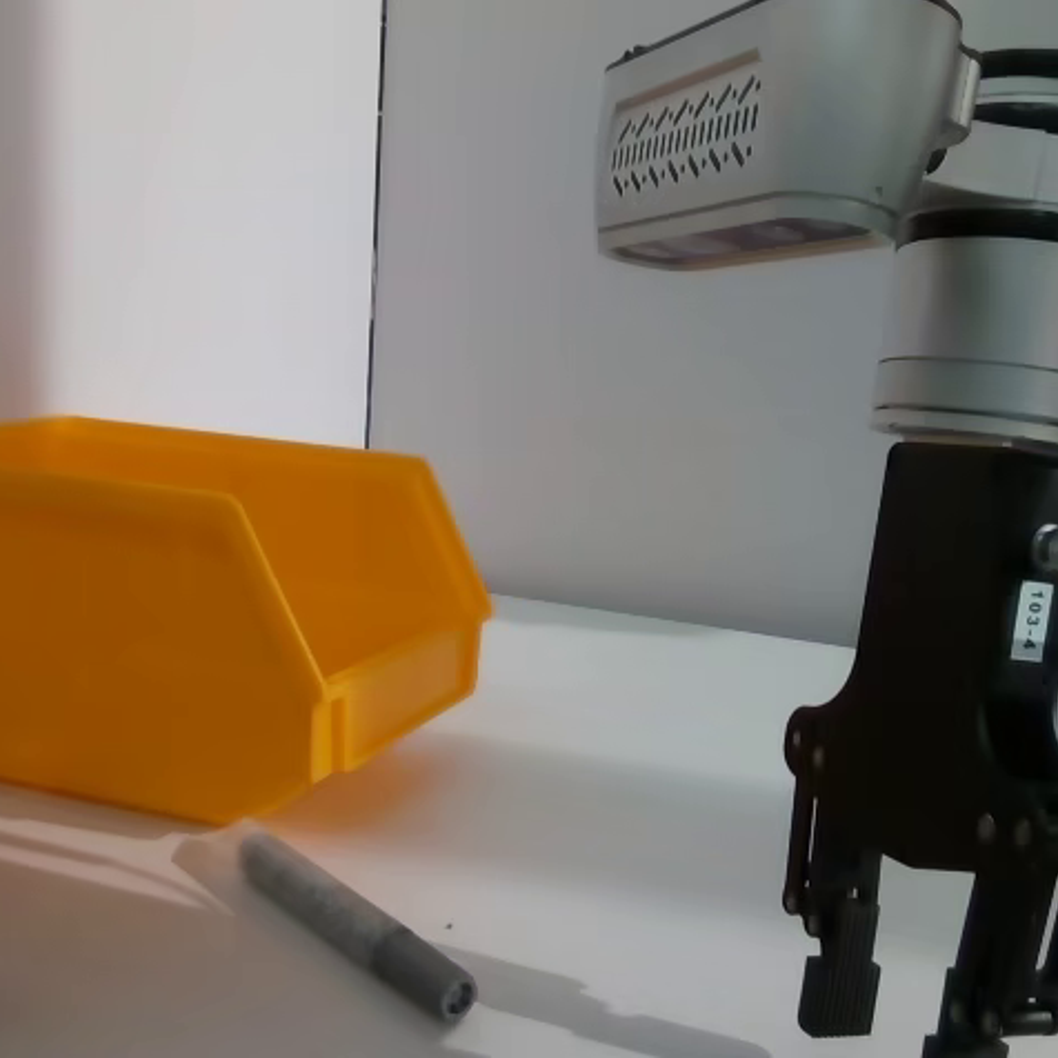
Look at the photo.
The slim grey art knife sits 15 in from the camera.
